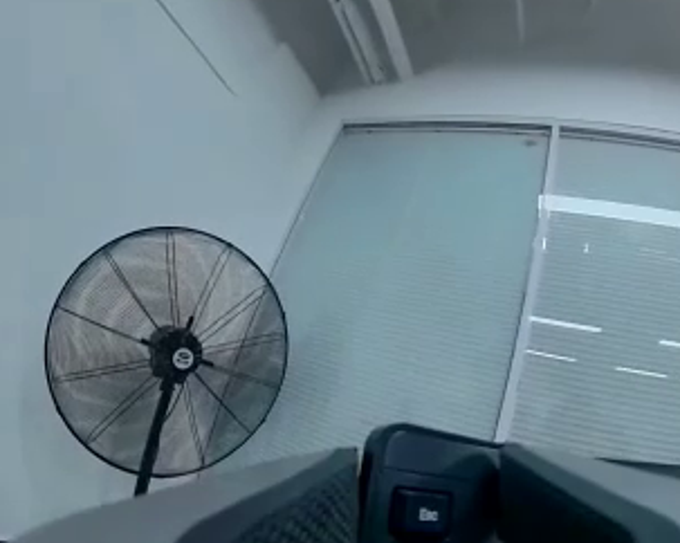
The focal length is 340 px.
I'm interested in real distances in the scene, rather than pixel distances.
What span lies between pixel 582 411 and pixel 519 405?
18.8 centimetres

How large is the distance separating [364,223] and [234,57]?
97.2 centimetres

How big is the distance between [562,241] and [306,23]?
71.78 inches

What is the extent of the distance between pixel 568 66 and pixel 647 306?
1.234 m

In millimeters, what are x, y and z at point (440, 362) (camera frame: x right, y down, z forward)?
(314, 292, 1020)

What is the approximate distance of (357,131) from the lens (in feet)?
5.483

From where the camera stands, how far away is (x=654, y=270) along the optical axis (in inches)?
30.89

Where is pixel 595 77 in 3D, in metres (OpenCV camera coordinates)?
(1.116, -0.937, 1.162)

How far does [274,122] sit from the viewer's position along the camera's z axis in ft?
5.541

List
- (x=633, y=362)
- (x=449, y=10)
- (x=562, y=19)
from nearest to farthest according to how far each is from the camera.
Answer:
(x=633, y=362)
(x=562, y=19)
(x=449, y=10)

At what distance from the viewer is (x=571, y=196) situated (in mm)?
1024

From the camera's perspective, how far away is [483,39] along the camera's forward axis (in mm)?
1591

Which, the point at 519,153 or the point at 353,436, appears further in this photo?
the point at 519,153

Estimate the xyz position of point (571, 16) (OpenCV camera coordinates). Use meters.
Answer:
(1.221, -1.518, 1.403)

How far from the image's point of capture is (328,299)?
1.320 m

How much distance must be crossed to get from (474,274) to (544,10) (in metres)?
1.800

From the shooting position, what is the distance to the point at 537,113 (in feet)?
4.001

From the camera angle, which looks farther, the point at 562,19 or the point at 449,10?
the point at 449,10

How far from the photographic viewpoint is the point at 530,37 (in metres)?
1.443

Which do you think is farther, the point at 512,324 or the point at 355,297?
the point at 355,297

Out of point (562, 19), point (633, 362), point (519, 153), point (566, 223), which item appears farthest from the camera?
point (562, 19)

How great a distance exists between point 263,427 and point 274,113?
1.442m

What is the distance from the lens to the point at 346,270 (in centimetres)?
133.6
